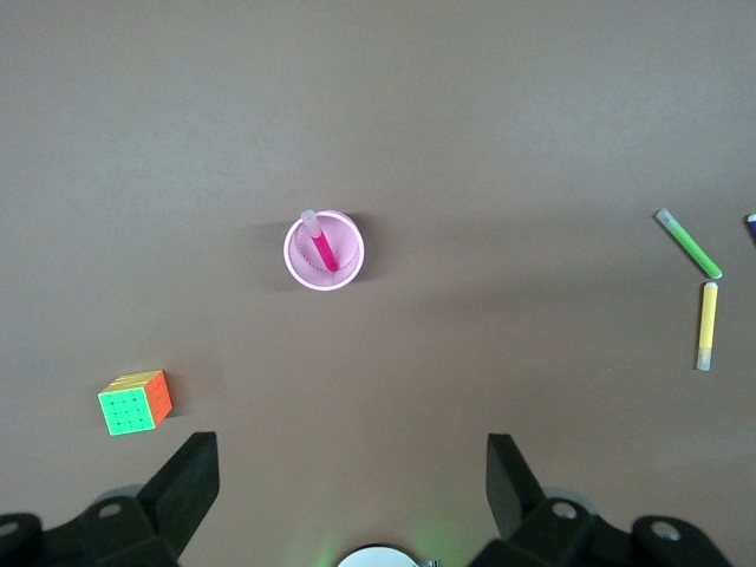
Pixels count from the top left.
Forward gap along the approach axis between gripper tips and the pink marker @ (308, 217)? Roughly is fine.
~0.34 m.
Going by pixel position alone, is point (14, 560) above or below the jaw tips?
Below.
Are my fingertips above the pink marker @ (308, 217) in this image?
No.
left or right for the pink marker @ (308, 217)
Left.
